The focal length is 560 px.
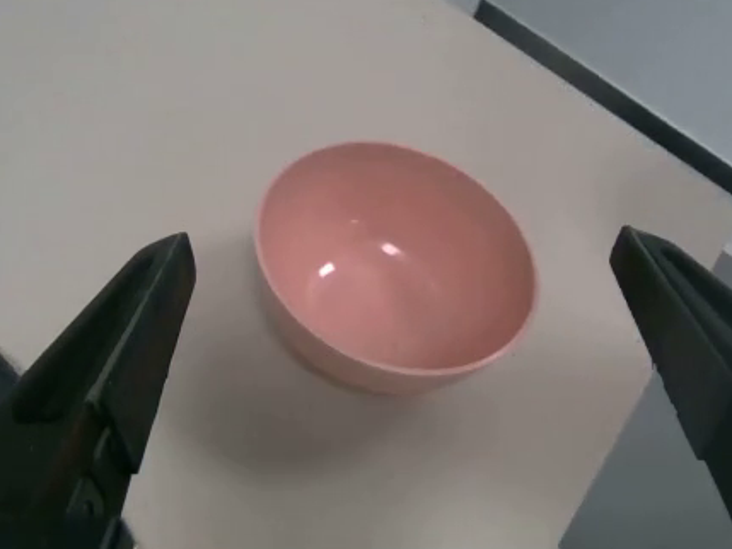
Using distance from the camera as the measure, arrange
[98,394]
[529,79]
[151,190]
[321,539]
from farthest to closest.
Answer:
1. [529,79]
2. [151,190]
3. [321,539]
4. [98,394]

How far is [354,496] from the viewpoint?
0.256 m

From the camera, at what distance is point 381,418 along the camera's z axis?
0.285 m

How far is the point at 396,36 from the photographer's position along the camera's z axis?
547 mm

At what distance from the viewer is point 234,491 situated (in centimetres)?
24.4

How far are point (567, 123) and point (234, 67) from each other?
1.010 ft

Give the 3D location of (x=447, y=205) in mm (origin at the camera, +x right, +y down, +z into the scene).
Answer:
(49, -42, 334)

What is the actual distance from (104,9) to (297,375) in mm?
358

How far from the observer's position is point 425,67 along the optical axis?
52.3 centimetres

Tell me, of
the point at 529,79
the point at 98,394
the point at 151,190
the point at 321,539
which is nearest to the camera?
the point at 98,394

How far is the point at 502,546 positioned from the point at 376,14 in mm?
499

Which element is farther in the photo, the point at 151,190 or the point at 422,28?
the point at 422,28

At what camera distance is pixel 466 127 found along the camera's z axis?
477mm

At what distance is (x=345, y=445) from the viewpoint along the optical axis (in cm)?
27.1

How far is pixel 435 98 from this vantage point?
49.5cm

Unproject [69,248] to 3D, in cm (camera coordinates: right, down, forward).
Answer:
(-16.1, -1.4, 29.9)

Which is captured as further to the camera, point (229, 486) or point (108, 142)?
point (108, 142)

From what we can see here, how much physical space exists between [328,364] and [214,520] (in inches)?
3.22

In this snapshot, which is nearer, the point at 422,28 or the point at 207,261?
the point at 207,261

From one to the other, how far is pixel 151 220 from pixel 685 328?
0.959 feet

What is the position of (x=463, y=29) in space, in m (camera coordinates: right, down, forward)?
(0.104, -0.263, 0.595)

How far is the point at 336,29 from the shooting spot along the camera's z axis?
525 millimetres

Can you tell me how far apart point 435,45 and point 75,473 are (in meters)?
0.558
